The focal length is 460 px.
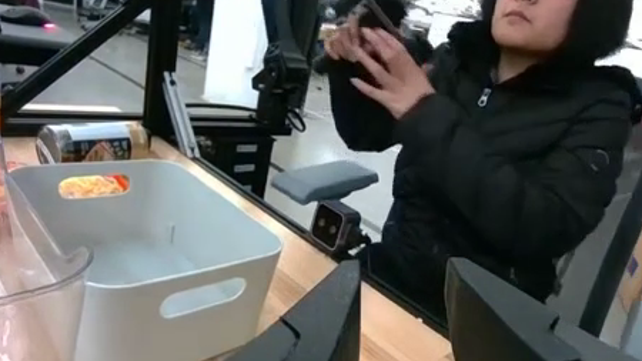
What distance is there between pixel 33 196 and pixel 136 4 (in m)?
0.421

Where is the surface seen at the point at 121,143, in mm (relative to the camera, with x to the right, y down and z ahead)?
(-255, -47, 622)

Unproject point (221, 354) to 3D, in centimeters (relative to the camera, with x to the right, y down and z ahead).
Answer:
(-7.1, 12.6, 33.7)

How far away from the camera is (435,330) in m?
0.422

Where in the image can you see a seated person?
(501, 150)

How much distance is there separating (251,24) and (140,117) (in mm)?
2705

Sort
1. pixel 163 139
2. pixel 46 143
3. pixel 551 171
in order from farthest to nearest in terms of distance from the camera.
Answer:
pixel 163 139, pixel 46 143, pixel 551 171

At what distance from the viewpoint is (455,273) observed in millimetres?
94

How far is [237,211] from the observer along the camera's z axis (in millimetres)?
391

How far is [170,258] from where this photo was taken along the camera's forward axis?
0.452 meters

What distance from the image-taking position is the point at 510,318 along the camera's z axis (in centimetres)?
7.0

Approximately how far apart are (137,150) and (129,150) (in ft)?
0.041

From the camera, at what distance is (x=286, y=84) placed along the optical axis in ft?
2.900

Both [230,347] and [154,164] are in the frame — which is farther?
[154,164]

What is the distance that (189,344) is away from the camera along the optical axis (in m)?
0.308

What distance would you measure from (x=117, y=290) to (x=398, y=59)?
15.20 inches

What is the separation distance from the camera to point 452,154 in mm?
510

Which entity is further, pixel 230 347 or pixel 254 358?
pixel 230 347
